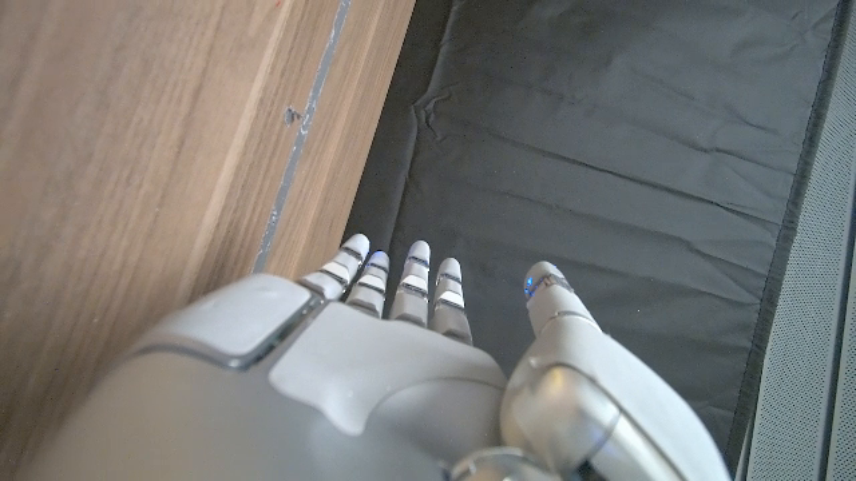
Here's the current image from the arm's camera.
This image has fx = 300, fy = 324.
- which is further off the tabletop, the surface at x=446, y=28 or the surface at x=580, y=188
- the surface at x=580, y=188
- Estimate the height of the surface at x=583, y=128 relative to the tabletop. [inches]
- approximately 14.4 in
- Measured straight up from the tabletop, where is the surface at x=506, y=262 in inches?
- approximately 11.5 in
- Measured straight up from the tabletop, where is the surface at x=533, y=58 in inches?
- approximately 9.4 in
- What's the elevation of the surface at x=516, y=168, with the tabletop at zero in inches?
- approximately 10.4 in
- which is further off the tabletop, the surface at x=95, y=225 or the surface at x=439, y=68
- the surface at x=439, y=68
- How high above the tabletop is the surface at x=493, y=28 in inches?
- approximately 6.0 in
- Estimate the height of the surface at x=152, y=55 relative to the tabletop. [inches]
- approximately 0.0 in
